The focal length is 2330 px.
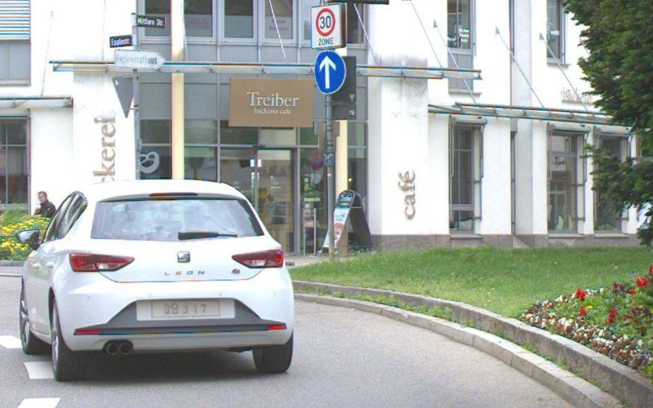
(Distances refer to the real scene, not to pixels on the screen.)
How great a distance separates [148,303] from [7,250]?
23.1m

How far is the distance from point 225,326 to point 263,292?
14.7 inches

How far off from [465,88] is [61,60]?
908cm

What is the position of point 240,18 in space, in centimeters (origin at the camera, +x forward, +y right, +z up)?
(4885, -180, 387)

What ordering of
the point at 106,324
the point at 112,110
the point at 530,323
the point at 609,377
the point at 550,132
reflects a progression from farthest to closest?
the point at 550,132 > the point at 112,110 > the point at 530,323 > the point at 106,324 > the point at 609,377

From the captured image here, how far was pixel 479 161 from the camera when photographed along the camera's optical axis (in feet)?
170

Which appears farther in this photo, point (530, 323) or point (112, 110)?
point (112, 110)

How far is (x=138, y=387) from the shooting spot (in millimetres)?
16493

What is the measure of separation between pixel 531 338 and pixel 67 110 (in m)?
30.8

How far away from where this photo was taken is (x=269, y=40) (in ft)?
161

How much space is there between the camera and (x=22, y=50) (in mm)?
48628

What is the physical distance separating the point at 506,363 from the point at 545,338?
1.19ft

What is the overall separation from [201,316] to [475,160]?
35807 millimetres

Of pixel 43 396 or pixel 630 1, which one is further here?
pixel 43 396

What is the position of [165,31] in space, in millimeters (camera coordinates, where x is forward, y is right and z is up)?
(48534, -3370, 3570)

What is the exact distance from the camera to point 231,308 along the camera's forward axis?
52.5 ft

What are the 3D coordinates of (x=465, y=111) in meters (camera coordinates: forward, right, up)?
(51.02, 3.04, 2.02)

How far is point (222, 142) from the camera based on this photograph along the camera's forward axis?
48685 mm

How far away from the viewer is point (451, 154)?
50848 mm

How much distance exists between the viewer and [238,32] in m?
48.8

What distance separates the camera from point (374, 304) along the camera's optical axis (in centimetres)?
2408

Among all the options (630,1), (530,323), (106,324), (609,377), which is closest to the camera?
(630,1)

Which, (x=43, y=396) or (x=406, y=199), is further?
(x=406, y=199)
